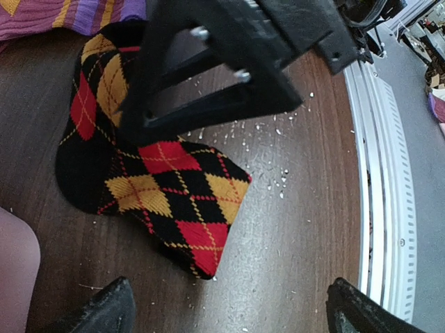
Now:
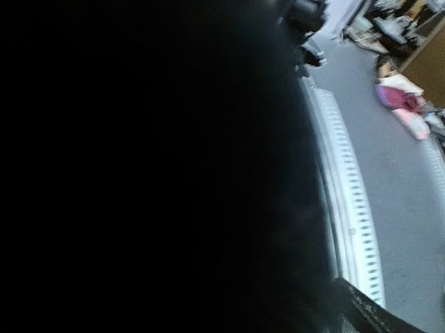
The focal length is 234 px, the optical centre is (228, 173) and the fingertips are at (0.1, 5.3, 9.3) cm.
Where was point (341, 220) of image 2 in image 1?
[393, 229]
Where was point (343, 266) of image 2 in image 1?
[386, 279]
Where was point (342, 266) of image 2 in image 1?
[385, 280]
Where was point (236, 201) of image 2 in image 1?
out of view
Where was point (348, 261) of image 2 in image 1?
[392, 275]
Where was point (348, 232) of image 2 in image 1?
[398, 242]
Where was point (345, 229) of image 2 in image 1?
[395, 238]
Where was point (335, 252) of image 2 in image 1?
[383, 263]
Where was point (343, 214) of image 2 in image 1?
[395, 222]
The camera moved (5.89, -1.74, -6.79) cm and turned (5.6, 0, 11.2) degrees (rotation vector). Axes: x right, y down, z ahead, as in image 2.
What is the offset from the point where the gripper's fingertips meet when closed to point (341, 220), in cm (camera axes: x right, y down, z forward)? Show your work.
Same point in image 1: (393, 229)
Lens distortion: too large to triangulate
Estimated depth ≈ 29.9 cm
Right of the camera ≈ 15.9 cm
Down from the camera ≈ 6.7 cm
Offset = (right, down, depth) - fingertips = (15.9, 6.7, 29.9) - (0.1, 5.3, 9.3) = (15.8, 1.4, 20.6) cm
Between the fingers? no
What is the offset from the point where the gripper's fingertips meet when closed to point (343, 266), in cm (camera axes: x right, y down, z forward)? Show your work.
Same point in image 1: (386, 279)
Lens distortion: too large to triangulate
Estimated depth ≈ 27.0 cm
Right of the camera ≈ 15.3 cm
Down from the camera ≈ 12.3 cm
Offset = (right, down, depth) - fingertips = (15.3, 12.3, 27.0) - (0.1, 5.3, 9.3) = (15.2, 7.0, 17.7) cm
Between the fingers? no
